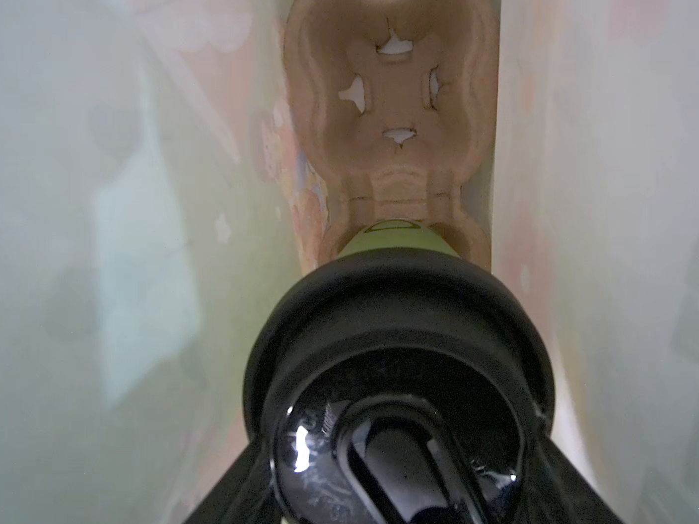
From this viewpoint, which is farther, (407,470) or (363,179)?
(363,179)

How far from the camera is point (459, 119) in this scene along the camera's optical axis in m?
0.18

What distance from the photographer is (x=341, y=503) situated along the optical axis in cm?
8.0

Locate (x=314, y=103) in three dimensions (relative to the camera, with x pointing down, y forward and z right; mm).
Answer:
(-78, 177, -17)

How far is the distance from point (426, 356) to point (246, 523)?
0.144 feet

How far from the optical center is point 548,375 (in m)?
0.08

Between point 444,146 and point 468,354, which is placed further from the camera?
point 444,146

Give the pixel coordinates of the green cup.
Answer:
(391, 240)

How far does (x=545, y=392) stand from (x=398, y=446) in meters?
0.04

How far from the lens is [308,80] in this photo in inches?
6.79

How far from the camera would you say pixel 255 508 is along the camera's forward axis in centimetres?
7.0

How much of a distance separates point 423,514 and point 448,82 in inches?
7.19

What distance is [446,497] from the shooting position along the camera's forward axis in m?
0.07

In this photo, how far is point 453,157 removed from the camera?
18.4 cm

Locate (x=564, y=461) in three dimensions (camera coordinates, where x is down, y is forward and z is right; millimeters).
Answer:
(39, 65, 44)

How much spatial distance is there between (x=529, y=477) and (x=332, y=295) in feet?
0.19

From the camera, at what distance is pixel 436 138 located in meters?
0.19

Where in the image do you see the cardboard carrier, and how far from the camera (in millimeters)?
[388, 89], 198 millimeters

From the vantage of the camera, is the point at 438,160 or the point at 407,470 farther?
the point at 438,160
